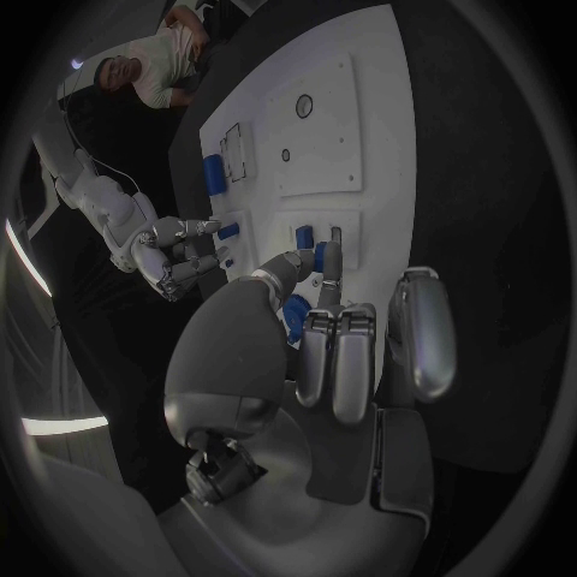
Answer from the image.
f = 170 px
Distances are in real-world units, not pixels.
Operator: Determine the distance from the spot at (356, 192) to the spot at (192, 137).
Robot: 42.6cm
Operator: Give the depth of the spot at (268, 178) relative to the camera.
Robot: 20.1cm
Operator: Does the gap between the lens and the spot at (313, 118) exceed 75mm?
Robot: Yes
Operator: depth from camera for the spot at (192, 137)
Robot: 30.4cm
